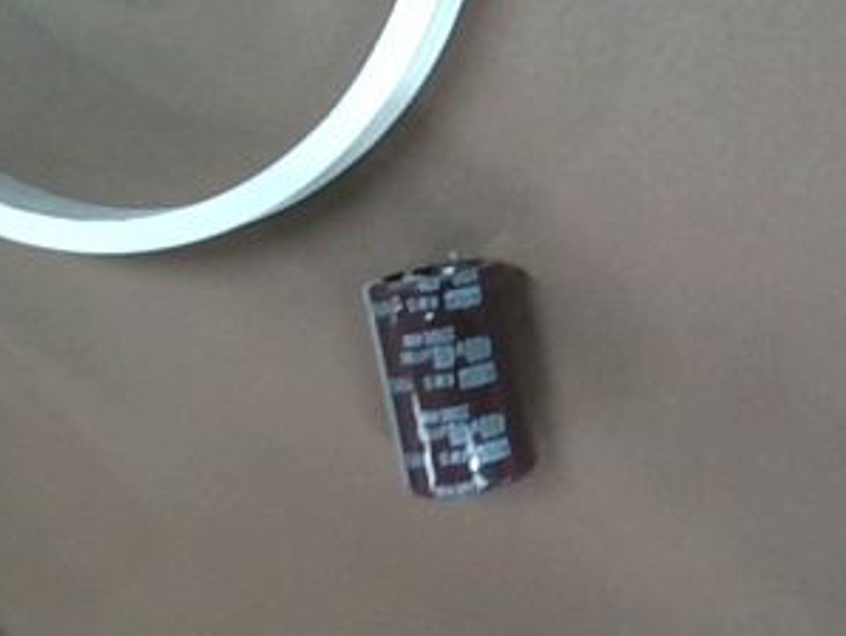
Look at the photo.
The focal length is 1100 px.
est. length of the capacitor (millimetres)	48
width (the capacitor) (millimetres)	26
